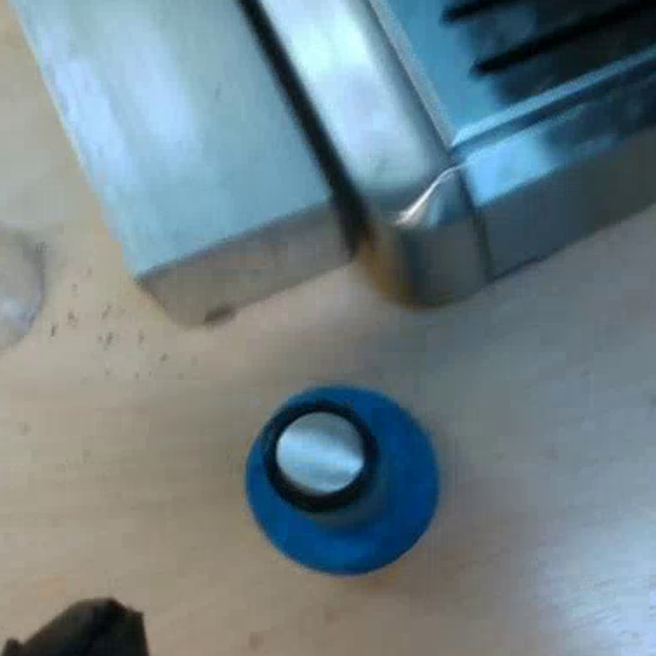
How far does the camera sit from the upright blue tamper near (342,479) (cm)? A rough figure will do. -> 22 cm
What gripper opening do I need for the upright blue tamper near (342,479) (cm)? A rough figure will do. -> 5 cm
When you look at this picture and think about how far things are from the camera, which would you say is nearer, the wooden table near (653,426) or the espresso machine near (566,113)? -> The espresso machine
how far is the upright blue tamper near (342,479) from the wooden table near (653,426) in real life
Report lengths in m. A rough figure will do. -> 0.11 m
